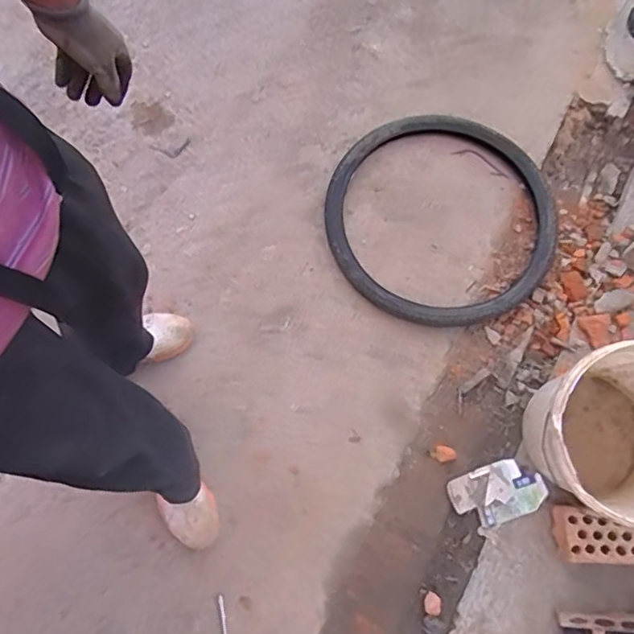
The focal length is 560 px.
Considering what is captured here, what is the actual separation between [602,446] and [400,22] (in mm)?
1255

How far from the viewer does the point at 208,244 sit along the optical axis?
1.421 m

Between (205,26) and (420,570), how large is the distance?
1508 millimetres

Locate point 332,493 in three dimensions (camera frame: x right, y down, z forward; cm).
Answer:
(3.5, 39.3, 125.4)

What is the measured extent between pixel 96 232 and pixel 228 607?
0.873 m

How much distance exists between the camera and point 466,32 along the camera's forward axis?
1.638 metres

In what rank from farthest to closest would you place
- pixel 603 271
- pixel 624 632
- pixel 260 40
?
pixel 260 40 → pixel 603 271 → pixel 624 632

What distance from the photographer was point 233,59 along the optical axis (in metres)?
1.553

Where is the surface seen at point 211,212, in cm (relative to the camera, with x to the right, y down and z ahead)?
(-27.1, -26.9, 144.5)

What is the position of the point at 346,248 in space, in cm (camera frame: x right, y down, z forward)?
(7.3, -17.1, 140.2)

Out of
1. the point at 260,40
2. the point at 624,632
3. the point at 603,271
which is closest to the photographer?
the point at 624,632

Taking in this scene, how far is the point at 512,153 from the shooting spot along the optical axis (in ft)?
4.822

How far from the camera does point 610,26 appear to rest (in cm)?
159.1

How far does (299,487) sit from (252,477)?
10.9cm

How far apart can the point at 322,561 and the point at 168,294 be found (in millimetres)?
708

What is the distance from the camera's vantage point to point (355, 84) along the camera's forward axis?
1.546 m

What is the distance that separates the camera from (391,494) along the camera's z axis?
1.259m

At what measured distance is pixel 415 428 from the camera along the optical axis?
1.308 m

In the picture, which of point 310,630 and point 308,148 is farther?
point 308,148

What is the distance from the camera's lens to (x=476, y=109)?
1565 mm

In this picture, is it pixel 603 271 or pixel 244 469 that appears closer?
pixel 244 469

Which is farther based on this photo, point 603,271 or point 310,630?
point 603,271

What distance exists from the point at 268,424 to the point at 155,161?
2.440 feet
